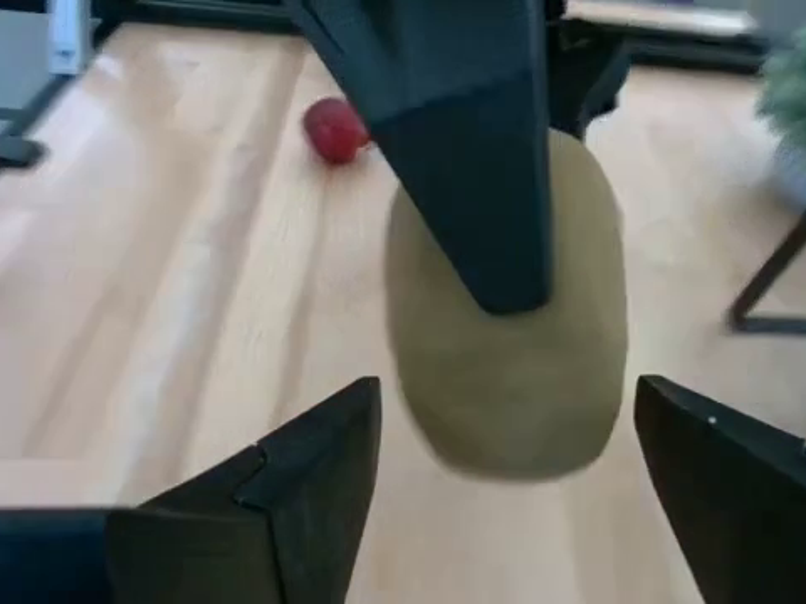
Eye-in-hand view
Which ways, and how much each, should the gripper shift so its fingertips land on the fruit @ [501, 319] (cm)? 0.2 cm left, 2.1 cm up and 0.8 cm back
